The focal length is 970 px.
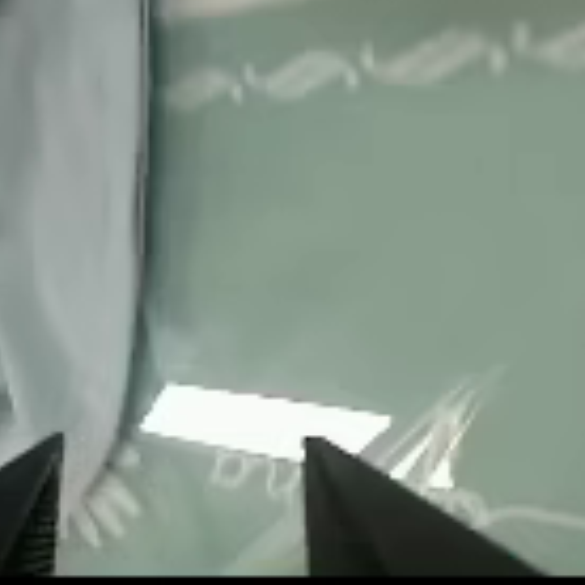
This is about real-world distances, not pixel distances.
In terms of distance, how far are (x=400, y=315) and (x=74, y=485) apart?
185 mm

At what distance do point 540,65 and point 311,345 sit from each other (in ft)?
0.337

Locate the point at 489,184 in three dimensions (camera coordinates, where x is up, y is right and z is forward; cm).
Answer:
(2.4, 4.4, 22.4)

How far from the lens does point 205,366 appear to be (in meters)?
0.304

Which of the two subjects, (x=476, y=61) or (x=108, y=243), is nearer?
(x=476, y=61)

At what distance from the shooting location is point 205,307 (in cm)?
29.2

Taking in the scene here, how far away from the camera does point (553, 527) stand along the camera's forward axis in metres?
0.255

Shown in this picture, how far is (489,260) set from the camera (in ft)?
0.760

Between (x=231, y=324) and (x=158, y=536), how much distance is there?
4.52 inches

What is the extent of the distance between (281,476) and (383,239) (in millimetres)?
97

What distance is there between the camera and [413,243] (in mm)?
241

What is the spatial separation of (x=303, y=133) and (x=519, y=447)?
9.5 cm

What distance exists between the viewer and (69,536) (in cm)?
40.5

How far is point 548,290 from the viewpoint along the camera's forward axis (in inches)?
8.91

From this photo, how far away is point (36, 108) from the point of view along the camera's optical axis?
0.300m

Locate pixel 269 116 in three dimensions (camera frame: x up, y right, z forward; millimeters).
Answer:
(45, -6, 250)

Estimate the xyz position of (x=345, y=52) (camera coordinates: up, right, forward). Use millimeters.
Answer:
(56, 12, 230)

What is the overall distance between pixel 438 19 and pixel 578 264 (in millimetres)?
61

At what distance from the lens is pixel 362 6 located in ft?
0.733
